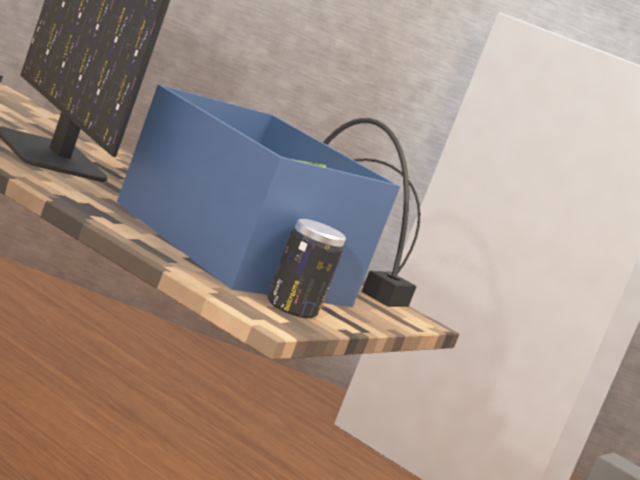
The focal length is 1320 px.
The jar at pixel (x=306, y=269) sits 6.6 feet from the camera.
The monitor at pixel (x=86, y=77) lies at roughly 7.8 feet from the camera.
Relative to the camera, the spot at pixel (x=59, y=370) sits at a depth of 12.5 feet.
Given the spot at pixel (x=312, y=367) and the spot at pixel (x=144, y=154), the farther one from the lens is the spot at pixel (x=312, y=367).
